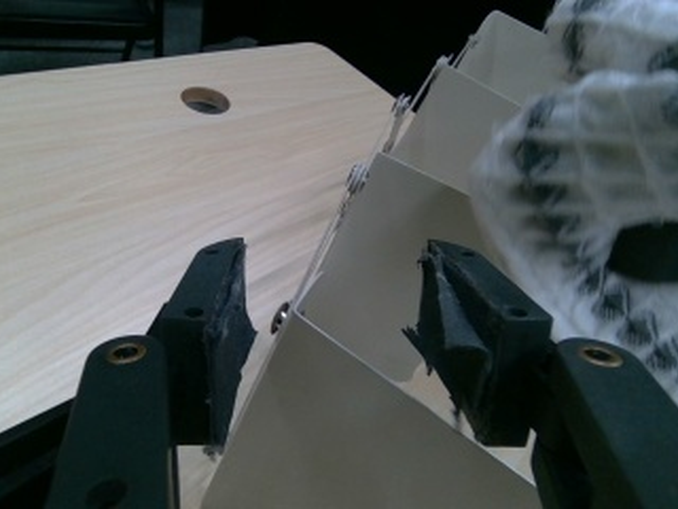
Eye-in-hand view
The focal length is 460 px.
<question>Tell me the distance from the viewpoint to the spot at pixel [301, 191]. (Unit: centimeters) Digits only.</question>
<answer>40.8</answer>
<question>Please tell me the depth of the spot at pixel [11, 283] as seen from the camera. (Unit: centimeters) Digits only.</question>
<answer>25.7</answer>
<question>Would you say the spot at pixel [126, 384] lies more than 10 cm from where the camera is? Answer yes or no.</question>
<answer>No</answer>
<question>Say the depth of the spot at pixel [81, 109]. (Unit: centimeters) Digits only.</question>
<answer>38.1</answer>
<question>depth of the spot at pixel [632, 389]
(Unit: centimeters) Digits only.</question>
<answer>6.2</answer>
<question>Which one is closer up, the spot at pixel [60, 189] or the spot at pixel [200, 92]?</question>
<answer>spot at pixel [60, 189]</answer>
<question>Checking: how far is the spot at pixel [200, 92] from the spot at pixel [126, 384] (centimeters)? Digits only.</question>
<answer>45.8</answer>
